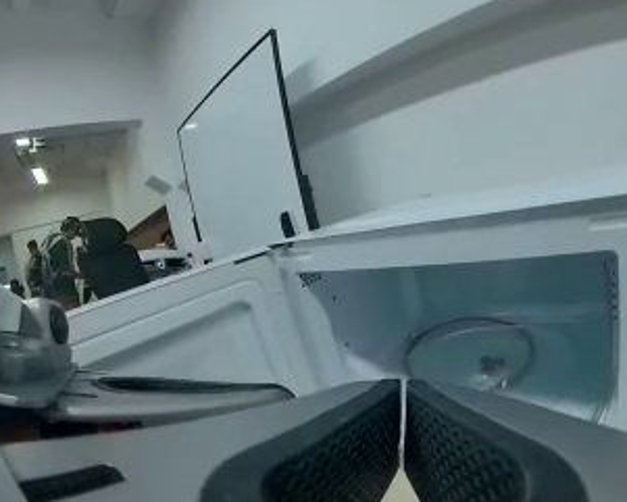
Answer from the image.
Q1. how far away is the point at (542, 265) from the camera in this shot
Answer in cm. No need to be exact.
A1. 35

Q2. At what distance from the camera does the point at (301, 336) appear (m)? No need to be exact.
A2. 0.34

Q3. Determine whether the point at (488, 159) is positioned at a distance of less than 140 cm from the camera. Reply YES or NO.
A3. YES

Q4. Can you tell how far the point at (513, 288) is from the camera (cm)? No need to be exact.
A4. 40

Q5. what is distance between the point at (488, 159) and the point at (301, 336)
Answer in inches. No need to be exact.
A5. 33

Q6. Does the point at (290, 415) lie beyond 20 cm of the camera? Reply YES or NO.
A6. NO

